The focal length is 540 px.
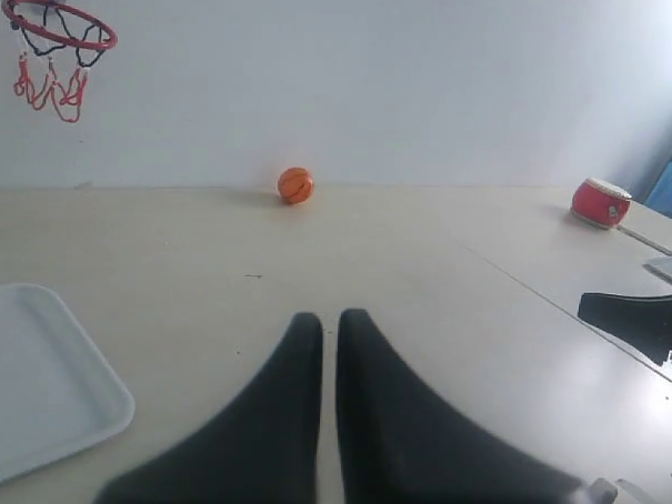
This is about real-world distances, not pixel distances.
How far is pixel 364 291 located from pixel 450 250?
241mm

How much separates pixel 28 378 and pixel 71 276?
14.3 cm

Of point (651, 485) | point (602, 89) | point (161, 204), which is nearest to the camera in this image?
point (651, 485)

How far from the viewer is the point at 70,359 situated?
45.7cm

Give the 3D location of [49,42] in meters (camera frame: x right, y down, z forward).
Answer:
(-0.308, -0.225, 0.582)

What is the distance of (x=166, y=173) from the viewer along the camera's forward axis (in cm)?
77.0

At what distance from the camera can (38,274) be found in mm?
534

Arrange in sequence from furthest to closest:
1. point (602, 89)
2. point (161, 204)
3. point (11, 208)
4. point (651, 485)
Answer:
point (602, 89)
point (161, 204)
point (11, 208)
point (651, 485)

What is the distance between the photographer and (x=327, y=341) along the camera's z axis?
582 mm

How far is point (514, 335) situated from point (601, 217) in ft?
1.999

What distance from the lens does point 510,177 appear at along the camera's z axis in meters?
1.256

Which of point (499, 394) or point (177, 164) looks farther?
point (177, 164)

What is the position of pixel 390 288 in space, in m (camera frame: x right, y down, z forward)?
(0.071, 0.047, 0.715)

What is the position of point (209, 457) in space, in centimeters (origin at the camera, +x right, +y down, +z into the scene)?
(-1.4, 2.3, 6.4)

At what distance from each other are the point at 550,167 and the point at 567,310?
0.619m

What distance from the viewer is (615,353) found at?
72.1cm

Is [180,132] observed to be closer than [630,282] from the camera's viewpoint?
Yes

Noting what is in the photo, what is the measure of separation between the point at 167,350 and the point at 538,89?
0.929 meters

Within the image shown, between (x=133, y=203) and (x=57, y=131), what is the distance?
4.97 inches

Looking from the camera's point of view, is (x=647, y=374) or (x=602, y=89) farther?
(x=602, y=89)

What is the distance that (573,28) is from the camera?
1051 millimetres

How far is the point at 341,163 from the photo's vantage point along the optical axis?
0.959m

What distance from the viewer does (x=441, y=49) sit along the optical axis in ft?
2.995
